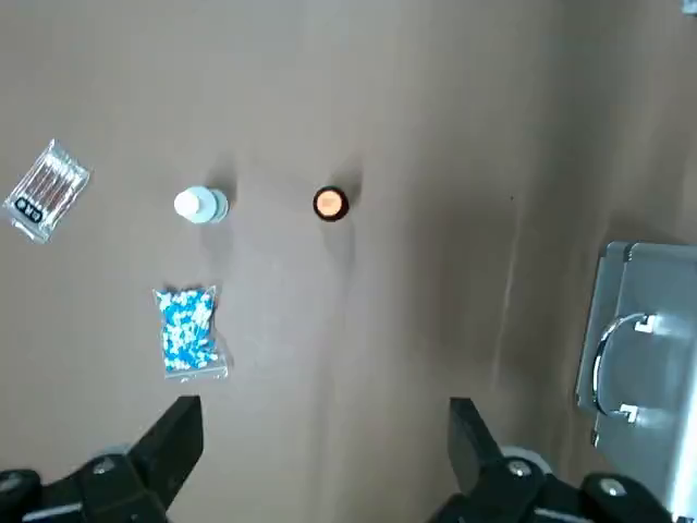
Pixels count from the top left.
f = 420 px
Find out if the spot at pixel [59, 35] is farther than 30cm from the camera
yes
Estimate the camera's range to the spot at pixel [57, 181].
59cm
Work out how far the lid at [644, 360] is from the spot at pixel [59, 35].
82cm
